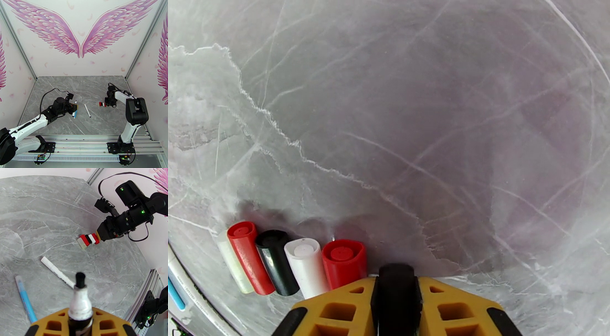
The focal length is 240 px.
### Tell me the end-effector-frame translation to the black cap at pixel 396,275. In centimeters, please.
0.2 cm left, 1.1 cm up and 0.3 cm back

